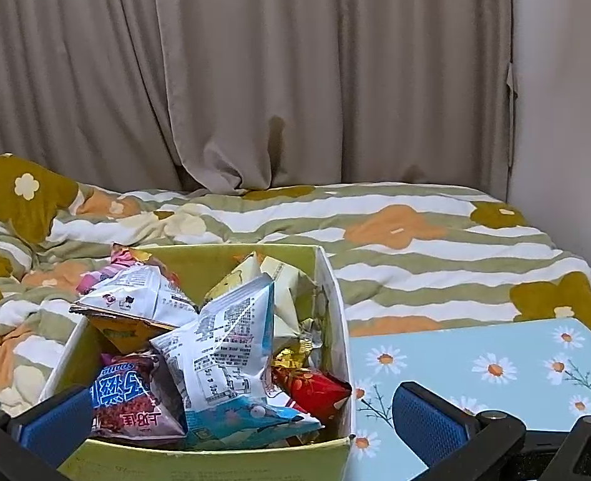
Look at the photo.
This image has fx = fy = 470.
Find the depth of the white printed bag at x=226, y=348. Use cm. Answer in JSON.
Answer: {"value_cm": 30}
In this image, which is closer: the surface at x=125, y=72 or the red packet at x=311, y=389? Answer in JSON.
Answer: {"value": "red packet at x=311, y=389"}
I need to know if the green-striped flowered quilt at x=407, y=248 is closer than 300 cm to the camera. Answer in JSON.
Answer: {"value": true}
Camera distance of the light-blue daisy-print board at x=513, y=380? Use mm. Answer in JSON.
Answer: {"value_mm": 517}
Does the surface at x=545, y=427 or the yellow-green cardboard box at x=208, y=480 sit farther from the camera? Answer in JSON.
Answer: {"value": "surface at x=545, y=427"}
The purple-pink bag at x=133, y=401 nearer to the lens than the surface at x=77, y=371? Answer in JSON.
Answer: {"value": true}
